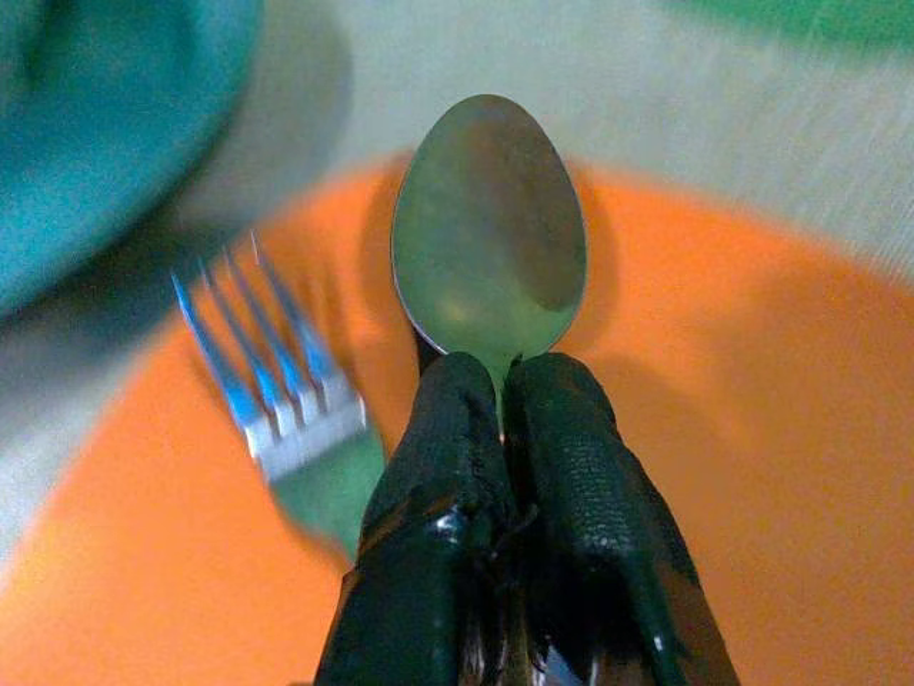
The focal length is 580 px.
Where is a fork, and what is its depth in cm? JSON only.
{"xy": [312, 439], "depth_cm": 11.6}
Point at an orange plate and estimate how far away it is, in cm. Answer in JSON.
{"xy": [750, 358], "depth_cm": 12.3}
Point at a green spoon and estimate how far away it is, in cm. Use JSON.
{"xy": [487, 243], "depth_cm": 12.9}
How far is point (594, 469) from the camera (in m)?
0.066
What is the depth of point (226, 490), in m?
0.114
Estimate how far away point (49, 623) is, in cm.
10.5
